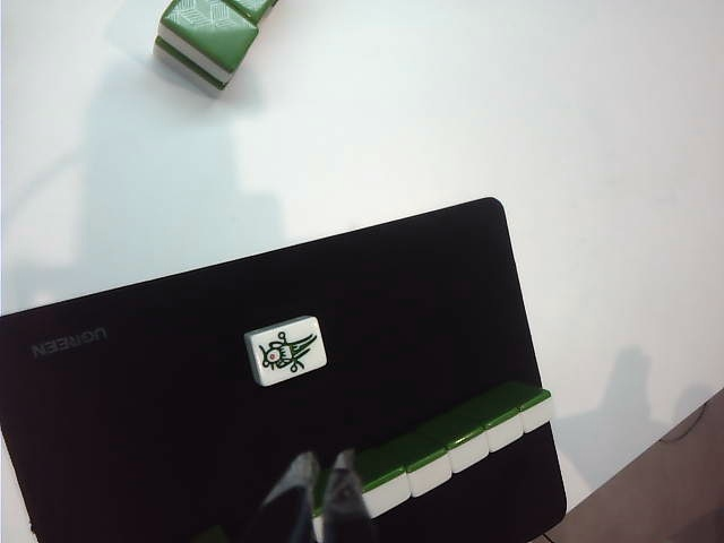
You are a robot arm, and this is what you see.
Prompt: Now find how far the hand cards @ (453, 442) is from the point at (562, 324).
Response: 179 millimetres.

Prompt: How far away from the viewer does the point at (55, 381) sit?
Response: 278 millimetres.

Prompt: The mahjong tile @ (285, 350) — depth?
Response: 315 millimetres.

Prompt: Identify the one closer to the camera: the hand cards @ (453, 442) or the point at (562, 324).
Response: The hand cards @ (453, 442).

